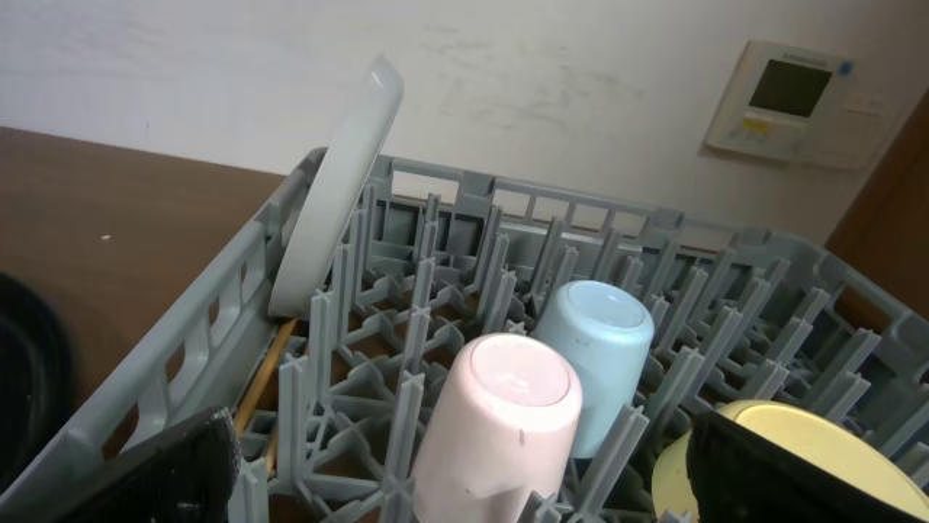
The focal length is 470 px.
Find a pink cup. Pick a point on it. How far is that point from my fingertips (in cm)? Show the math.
Where the fingertips would meet: at (459, 432), depth ≈ 9.5 cm
Pink cup: at (495, 448), depth ≈ 18.6 cm
Ahead = object depth - fingertip depth = 18.6 - 9.5 = 9.1 cm
Right of the fingertips ≈ 1.4 cm
Down from the fingertips ≈ 4.0 cm
Total distance = √(ahead² + right² + down²) = √(9.1² + 1.4² + 4.0²) = 10.0 cm
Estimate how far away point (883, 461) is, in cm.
21.8
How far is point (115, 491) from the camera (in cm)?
6.3
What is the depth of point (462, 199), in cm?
44.9
